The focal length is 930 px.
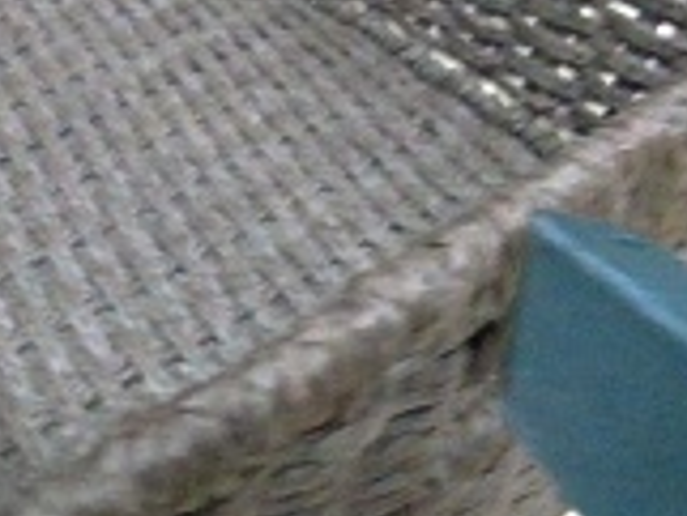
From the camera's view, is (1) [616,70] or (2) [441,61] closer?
(1) [616,70]

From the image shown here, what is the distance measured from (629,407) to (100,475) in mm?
45

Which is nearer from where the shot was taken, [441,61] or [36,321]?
[36,321]

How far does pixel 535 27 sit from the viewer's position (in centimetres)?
29.1

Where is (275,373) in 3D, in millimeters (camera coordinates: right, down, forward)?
(-6, 10, 79)

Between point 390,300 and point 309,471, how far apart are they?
2.9 cm

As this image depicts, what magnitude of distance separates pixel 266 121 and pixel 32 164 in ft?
0.256

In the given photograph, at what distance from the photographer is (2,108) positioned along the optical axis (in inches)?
11.78

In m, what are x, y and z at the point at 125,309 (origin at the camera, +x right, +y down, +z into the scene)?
(-0.059, 0.014, 0.245)

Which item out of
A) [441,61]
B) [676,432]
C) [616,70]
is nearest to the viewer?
[676,432]

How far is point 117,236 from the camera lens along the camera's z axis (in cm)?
26.4

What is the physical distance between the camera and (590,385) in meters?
0.089

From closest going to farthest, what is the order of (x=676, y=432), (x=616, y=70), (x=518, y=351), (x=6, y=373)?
(x=676, y=432), (x=518, y=351), (x=6, y=373), (x=616, y=70)

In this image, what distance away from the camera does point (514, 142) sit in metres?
0.306

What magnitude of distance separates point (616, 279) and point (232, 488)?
3.7cm

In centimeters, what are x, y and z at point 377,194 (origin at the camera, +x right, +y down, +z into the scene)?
(0.9, -1.9, 28.6)

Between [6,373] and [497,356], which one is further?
[6,373]

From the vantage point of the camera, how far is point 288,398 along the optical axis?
79 mm

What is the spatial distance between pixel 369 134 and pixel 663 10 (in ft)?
0.293

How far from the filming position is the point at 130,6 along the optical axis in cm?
34.8

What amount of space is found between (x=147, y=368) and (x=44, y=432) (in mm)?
31

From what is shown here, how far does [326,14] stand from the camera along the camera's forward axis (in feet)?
1.161

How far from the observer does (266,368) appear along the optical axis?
7.9 cm
